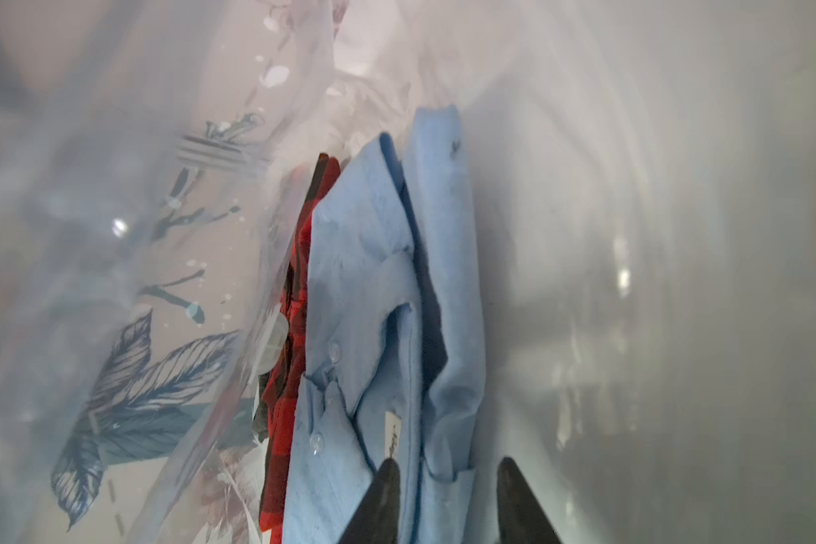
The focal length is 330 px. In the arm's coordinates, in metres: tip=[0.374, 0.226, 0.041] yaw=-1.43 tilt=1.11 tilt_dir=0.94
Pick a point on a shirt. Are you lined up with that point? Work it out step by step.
Shirt: at (367, 309)
Going straight down, the gripper lands at: (516, 457)
Error right in the picture ≈ -0.056 m
Error up in the picture ≈ 0.051 m
Picture right, in the arm's axes = (cos(yaw), sin(yaw)) = (cos(-1.43), sin(-1.43)) = (0.140, -0.990)
Picture up, in the arm's axes = (-sin(yaw), cos(yaw)) = (0.990, 0.140)
Move = error right × picture right + error up × picture up = -0.056 × (0.140, -0.990) + 0.051 × (0.990, 0.140) = (0.043, 0.063) m
New position = tip + move = (0.374, 0.226) + (0.043, 0.063) = (0.417, 0.289) m
Length of the move = √(0.043² + 0.063²) = 0.076 m
Lined up (within 0.02 m)? 0.076 ≥ 0.02, so no
